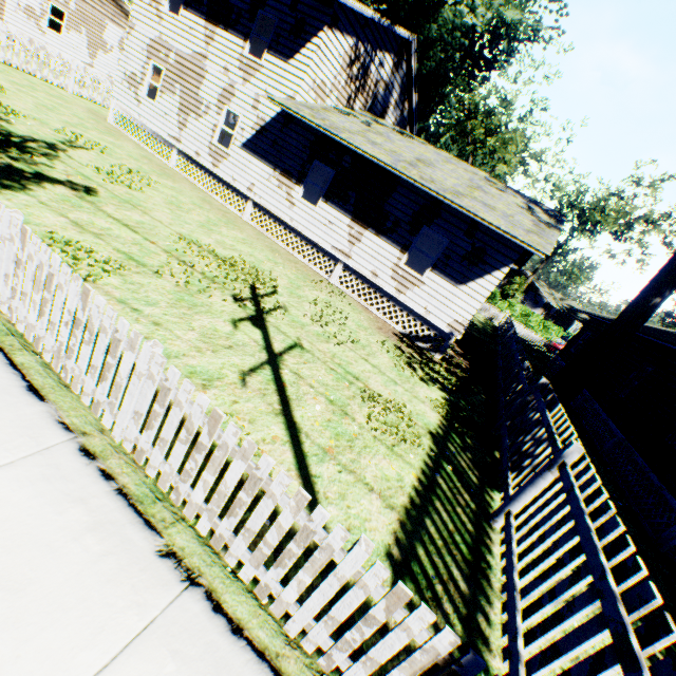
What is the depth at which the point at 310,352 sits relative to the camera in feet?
24.9

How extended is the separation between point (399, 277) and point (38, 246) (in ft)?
33.7

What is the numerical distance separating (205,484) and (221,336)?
3622 millimetres

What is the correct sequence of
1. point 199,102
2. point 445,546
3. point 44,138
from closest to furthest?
point 445,546, point 44,138, point 199,102

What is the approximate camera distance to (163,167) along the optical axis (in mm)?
15359

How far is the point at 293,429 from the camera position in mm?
5164

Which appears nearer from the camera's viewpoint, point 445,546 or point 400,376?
point 445,546

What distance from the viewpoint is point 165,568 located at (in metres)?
2.79

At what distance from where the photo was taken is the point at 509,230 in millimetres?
9633

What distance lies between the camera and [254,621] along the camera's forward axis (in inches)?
110

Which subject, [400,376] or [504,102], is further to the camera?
[504,102]

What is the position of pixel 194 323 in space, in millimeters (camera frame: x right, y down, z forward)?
(-2618, -261, 6184)

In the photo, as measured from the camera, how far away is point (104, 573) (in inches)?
101

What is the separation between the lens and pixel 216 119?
1452 cm

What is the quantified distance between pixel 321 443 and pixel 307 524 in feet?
8.55

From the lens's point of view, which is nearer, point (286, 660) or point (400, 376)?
point (286, 660)

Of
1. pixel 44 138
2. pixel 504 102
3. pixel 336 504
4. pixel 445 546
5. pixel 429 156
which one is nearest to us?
pixel 336 504

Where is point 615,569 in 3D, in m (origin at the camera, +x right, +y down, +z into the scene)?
(2.60, 2.17, 3.16)

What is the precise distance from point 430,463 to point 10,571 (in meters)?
5.70

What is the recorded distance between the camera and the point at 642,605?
272 centimetres

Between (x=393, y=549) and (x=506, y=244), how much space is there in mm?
9700

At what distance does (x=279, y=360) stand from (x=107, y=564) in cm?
425

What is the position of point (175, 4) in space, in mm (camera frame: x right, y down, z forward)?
(-7922, -16283, 16516)
